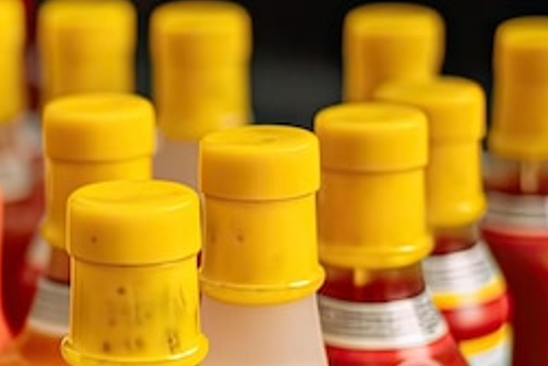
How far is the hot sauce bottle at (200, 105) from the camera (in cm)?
73.9
